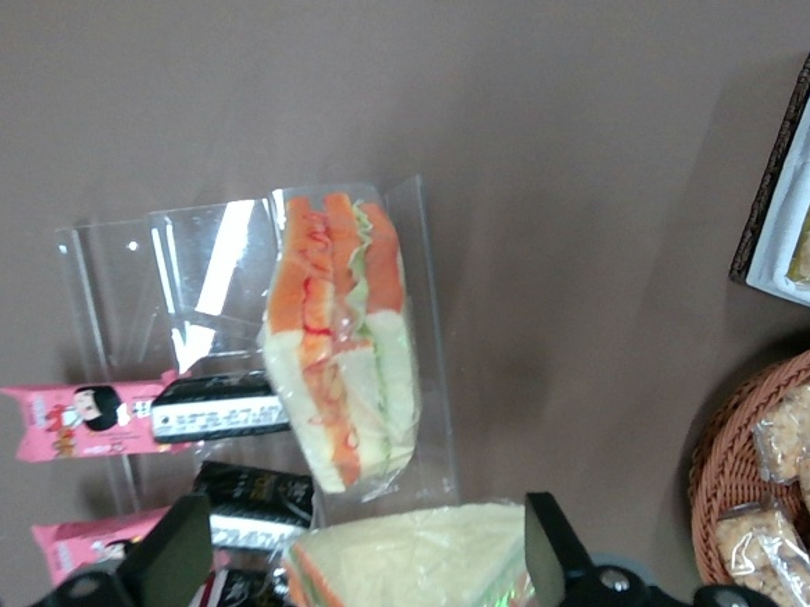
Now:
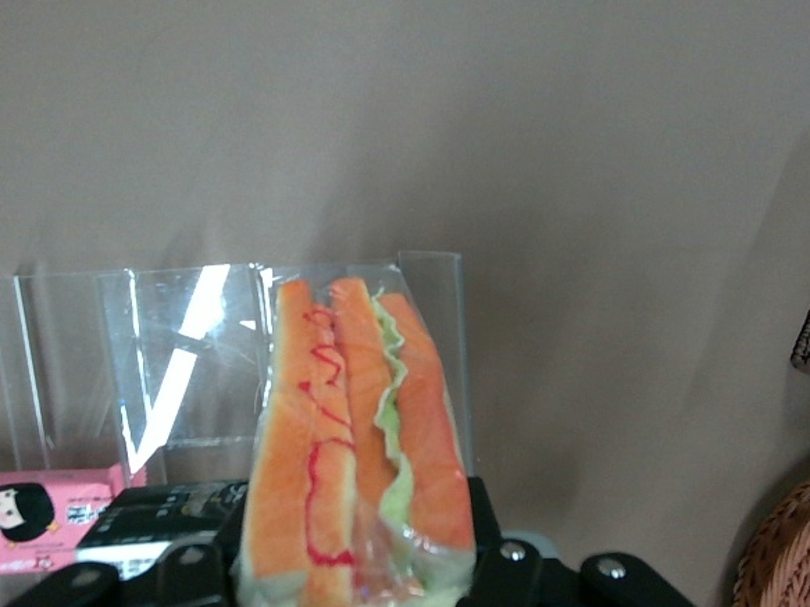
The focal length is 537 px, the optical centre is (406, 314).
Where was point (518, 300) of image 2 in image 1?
[489, 232]
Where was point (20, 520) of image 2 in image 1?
[98, 413]
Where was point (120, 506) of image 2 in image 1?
[176, 384]
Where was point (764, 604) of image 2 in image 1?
[705, 476]
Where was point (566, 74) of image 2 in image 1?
[520, 36]
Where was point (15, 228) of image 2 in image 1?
[72, 189]
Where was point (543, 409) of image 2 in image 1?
[515, 324]
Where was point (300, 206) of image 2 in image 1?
[302, 159]
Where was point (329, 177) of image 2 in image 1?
[325, 134]
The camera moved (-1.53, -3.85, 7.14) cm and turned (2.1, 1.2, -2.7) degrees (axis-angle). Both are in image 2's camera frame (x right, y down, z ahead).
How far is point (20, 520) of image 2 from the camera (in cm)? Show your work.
Same point in image 1: (98, 413)
Lens distortion: small
Corrected for the turn = (98, 413) rotated by (-2.1, -1.2, 2.7) degrees = (76, 420)
Shift in y = 420 - 520 = -100 px
Pixels from centre = 420 - 314 = 106 px
Depth = (focal length * move down - pixels from centre * move ahead) / shift = (537 * (-3.85) - 106 * 7.14) / (-100) = (-2067.45 - 756.84) / (-100) = -2824.29 / (-100) = 28.2 cm
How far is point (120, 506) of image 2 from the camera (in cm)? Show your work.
Same point in image 1: (176, 384)
Lens distortion: small
Corrected for the turn = (176, 384) rotated by (-2.1, -1.2, 2.7) degrees = (158, 393)
Shift in y = 393 - 506 = -113 px
Pixels from centre = 393 - 314 = 79 px
Depth = (focal length * move down - pixels from centre * move ahead) / shift = (537 * (-3.85) - 79 * 7.14) / (-113) = (-2067.45 - 564.06) / (-113) = -2631.51 / (-113) = 23.3 cm
